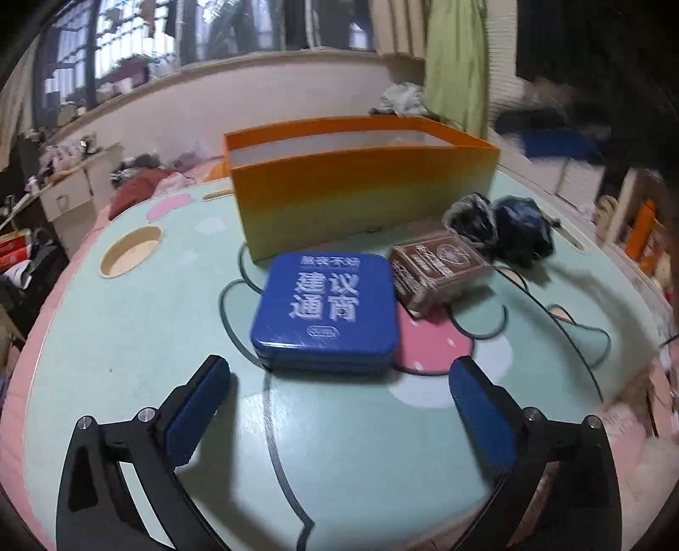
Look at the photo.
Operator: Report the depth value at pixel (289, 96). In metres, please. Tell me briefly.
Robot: Depth: 1.136 m.
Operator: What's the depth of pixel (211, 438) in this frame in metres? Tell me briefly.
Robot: Depth: 0.090 m.
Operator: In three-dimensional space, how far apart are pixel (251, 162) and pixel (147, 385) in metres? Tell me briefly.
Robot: About 0.202 m.
